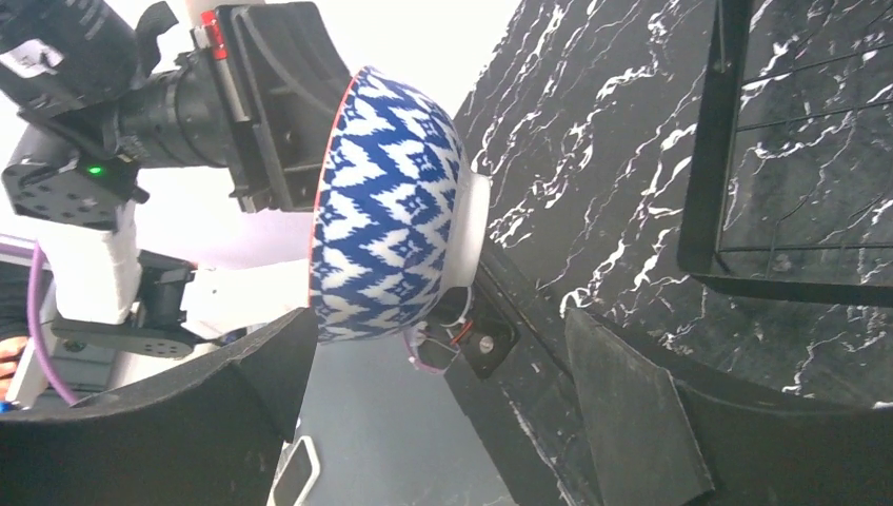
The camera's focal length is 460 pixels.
1. If the blue-patterned bowl at (392, 183) stays put, does the dish rack at (786, 232) need a nudge closer to the camera or farther from the camera to meet it?
A) closer
B) farther
A
2. To bring the blue-patterned bowl at (392, 183) to the dish rack at (786, 232), is the motion to the right or to the left in the image?
A) left
B) right
B
